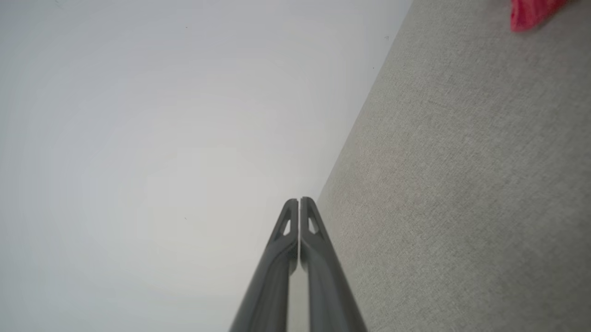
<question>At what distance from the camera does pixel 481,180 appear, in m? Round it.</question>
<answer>0.15 m.</answer>
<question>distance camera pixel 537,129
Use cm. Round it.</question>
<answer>13 cm.</answer>
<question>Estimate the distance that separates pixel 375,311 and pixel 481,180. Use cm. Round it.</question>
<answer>16 cm.</answer>
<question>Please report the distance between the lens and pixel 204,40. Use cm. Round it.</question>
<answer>40 cm.</answer>
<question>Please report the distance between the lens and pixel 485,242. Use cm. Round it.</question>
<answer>14 cm.</answer>
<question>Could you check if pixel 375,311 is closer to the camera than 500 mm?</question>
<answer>Yes.</answer>
